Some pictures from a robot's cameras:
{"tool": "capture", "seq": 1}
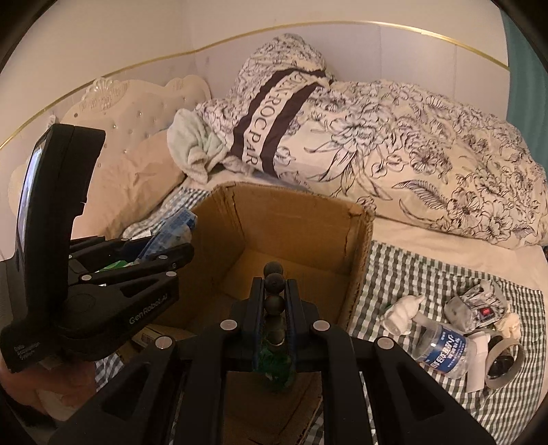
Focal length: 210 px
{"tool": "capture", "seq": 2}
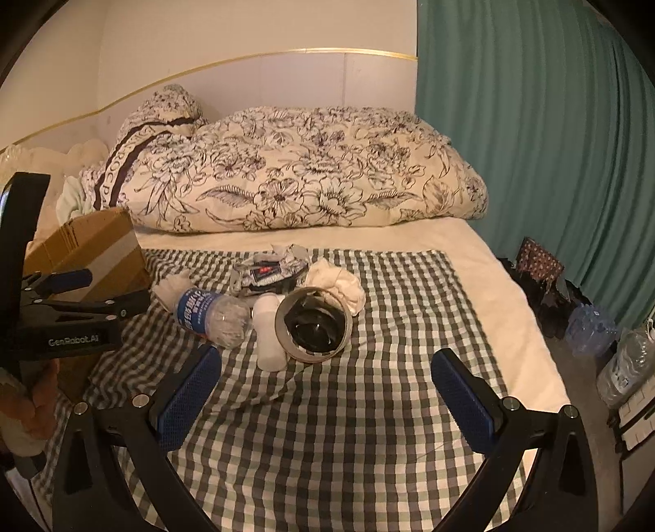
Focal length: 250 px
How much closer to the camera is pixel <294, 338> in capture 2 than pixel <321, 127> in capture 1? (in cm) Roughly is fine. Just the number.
13

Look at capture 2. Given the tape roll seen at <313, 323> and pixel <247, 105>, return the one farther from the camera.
pixel <247, 105>

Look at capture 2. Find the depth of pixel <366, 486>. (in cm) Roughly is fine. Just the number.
16

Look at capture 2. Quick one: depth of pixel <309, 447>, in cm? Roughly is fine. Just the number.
19

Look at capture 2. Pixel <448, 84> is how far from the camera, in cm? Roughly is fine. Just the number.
87

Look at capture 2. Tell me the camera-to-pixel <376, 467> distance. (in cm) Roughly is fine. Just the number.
17

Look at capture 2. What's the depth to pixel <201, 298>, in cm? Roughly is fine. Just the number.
28

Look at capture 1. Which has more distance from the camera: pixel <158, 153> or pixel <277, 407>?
pixel <158, 153>

